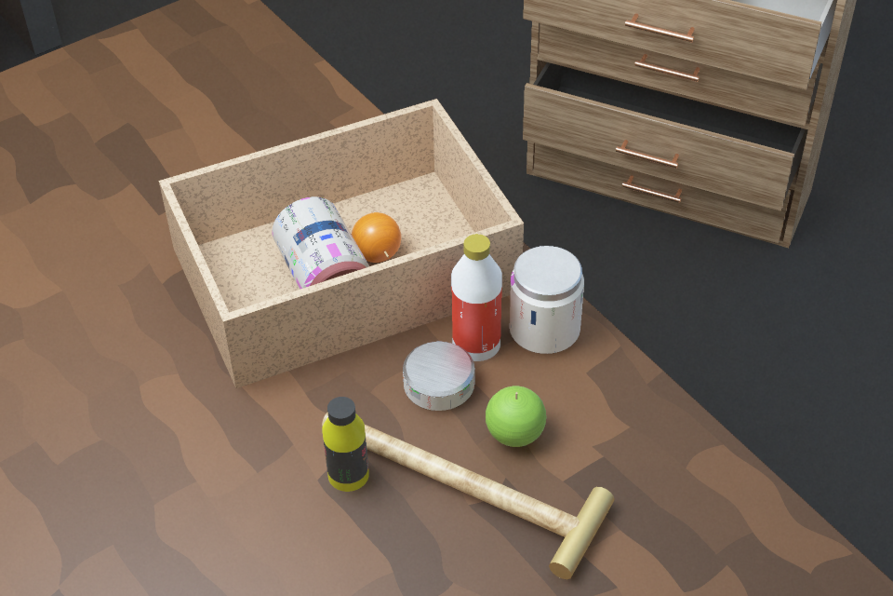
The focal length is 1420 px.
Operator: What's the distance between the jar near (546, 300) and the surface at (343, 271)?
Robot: 0.8 ft.
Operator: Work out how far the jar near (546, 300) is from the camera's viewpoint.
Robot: 5.4 ft.
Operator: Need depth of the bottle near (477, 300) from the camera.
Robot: 5.4 ft.
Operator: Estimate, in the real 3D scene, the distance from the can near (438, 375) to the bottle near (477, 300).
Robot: 0.3 ft.
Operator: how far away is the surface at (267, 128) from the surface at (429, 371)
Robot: 1.8 ft.
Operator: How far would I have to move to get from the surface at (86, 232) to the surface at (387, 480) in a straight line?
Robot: 1.9 ft.
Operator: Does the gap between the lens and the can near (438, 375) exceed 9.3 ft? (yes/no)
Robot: No.
